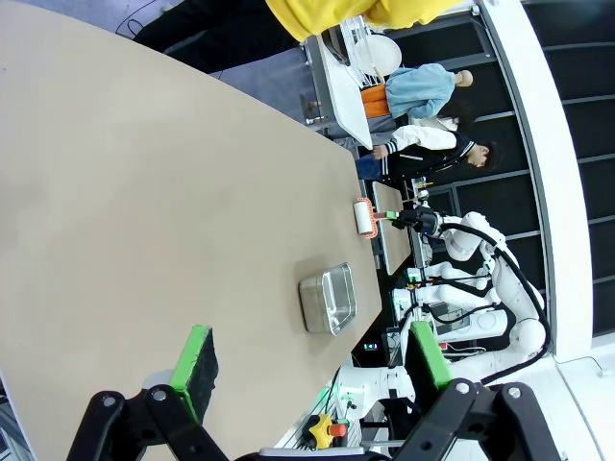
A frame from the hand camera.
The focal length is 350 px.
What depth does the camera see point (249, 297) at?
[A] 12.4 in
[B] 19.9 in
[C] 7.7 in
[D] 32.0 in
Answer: B
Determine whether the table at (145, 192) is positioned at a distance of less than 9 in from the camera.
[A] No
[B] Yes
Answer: A
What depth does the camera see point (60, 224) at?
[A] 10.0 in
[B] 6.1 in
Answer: A
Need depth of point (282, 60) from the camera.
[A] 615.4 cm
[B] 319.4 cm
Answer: B
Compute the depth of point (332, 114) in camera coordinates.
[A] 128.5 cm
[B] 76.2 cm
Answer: A
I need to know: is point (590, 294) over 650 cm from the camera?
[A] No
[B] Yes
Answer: A
